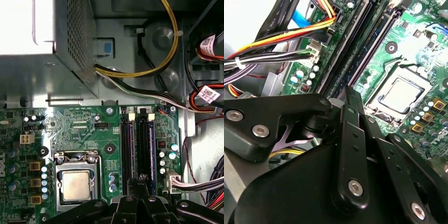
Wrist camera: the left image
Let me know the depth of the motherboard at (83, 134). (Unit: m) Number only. 0.214
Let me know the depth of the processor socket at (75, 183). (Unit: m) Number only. 0.206
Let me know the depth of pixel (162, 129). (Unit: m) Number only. 0.211
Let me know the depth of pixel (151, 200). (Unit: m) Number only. 0.108
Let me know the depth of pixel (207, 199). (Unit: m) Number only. 0.163
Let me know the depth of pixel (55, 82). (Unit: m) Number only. 0.126
